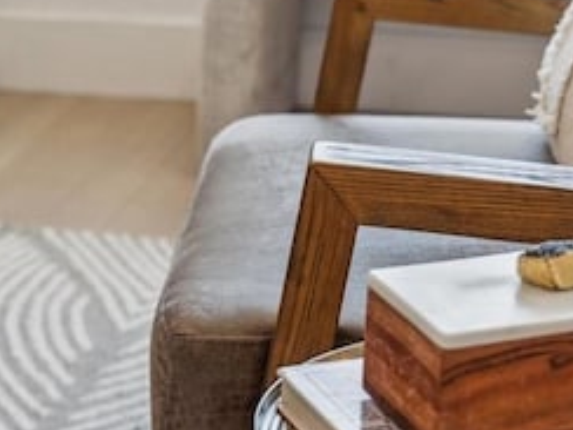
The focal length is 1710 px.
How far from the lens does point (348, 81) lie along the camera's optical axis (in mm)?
1944

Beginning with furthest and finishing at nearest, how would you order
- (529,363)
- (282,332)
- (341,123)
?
(341,123)
(282,332)
(529,363)

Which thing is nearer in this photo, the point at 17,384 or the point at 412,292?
the point at 412,292

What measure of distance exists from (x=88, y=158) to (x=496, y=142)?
4.45 feet

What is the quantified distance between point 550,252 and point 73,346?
1297 mm

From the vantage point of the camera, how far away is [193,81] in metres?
3.40

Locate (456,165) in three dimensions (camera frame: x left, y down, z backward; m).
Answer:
(-0.13, -0.04, -1.29)

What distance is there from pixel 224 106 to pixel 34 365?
2.15ft

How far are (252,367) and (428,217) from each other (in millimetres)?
219

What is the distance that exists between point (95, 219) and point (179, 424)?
1321mm

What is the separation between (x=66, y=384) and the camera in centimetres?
212

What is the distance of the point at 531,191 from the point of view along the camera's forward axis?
1257mm

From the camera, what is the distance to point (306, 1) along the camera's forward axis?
115 inches

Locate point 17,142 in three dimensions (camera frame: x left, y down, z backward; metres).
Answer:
(0.49, -0.13, -3.12)

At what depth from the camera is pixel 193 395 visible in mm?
1419

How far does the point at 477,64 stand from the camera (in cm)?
284

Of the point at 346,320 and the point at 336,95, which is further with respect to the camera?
the point at 336,95

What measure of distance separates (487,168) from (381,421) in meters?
0.31

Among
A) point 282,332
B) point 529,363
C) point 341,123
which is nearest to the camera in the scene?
point 529,363

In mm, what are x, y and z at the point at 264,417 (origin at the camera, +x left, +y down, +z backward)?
(15, 132, -1122)

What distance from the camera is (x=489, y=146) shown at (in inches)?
70.5

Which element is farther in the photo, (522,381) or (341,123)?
(341,123)

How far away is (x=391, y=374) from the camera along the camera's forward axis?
3.40 feet
